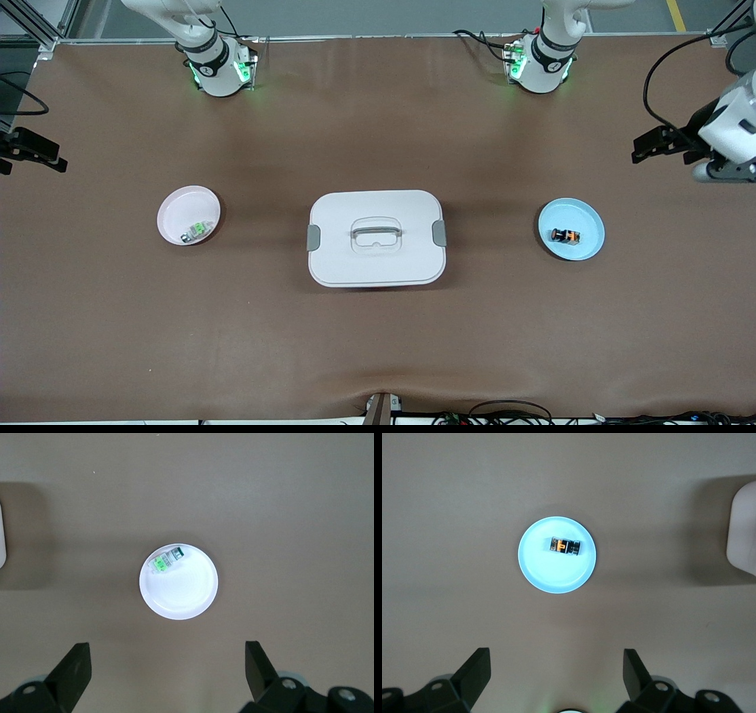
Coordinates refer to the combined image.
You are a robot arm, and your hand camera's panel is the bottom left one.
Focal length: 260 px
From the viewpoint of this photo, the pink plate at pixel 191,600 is 25.1 in away.
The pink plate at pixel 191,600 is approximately 7.3 in in width.
